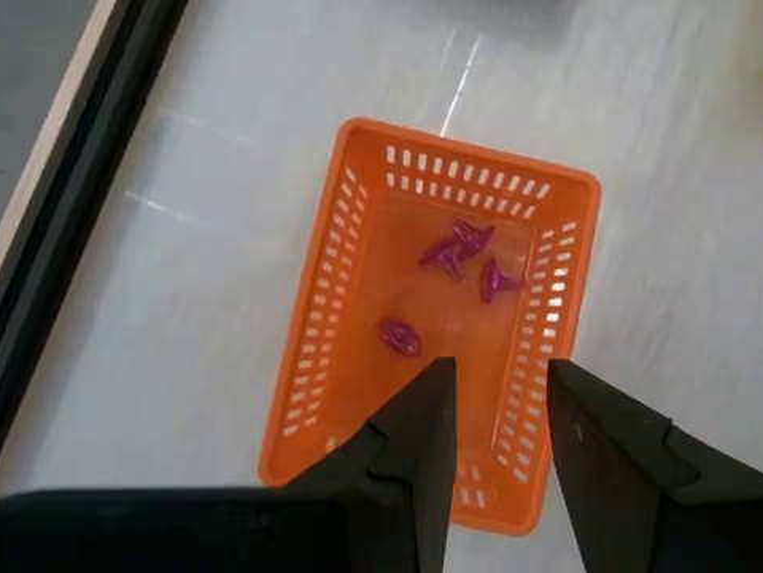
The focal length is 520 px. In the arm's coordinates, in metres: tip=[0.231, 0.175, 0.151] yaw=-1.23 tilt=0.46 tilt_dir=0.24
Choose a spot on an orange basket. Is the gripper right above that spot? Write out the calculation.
Orange basket: pixel (326, 319)
Where the gripper would land: (464, 362)
Gap right in the picture ≈ -0.064 m
Gap up in the picture ≈ 0.021 m
Picture right, in the arm's axes = (cos(yaw), sin(yaw)) = (cos(-1.23), sin(-1.23)) = (0.334, -0.942)
Picture up, in the arm's axes = (-sin(yaw), cos(yaw)) = (0.942, 0.334)
Move = gap right × picture right + gap up × picture up = -0.064 × (0.334, -0.942) + 0.021 × (0.942, 0.334) = (-0.002, 0.067) m
Target = tip + move = (0.231, 0.175) + (-0.002, 0.067) = (0.229, 0.242) m
Distance to move = √((-0.002)² + 0.067²) = 0.067 m
Lined up (within 0.02 m)? 0.067 ≥ 0.02, so no
